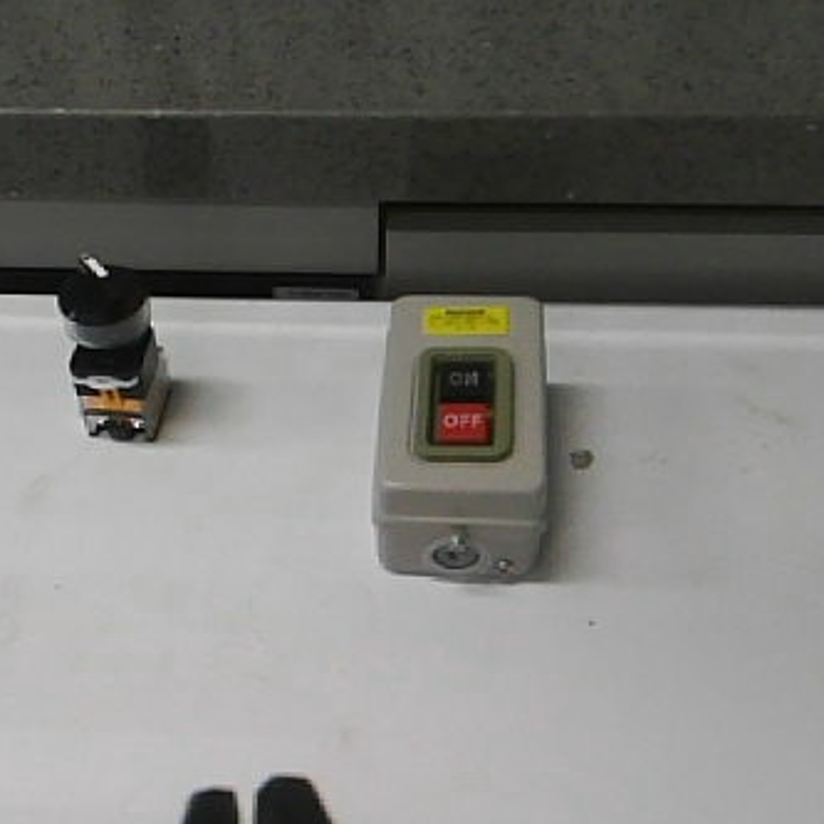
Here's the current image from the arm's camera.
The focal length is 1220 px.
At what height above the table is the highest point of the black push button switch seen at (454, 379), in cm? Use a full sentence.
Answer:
Measured up from the table, the highest point of the black push button switch seen at (454, 379) is at 5.3 centimeters.
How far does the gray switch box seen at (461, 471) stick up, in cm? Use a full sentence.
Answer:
As it sits, the gray switch box seen at (461, 471) is 5.4 centimeters tall.
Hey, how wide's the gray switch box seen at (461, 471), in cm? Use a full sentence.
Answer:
The breadth of the gray switch box seen at (461, 471) is about 5.7 centimeters.
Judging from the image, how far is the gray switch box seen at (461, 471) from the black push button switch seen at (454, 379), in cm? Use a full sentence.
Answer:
Measured point to point, the gray switch box seen at (461, 471) and the black push button switch seen at (454, 379) are 4.1 centimeters apart.
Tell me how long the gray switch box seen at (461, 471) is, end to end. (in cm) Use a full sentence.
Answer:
Taking its longest dimension, the gray switch box seen at (461, 471) measures about 10.7 centimeters.
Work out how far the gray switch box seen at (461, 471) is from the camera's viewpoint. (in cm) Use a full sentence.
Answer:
The gray switch box seen at (461, 471) appears at a camera distance of 40.8 centimeters.
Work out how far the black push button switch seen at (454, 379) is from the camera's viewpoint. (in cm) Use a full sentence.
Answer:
The distance from the camera to the black push button switch seen at (454, 379) is 43.1 centimeters.
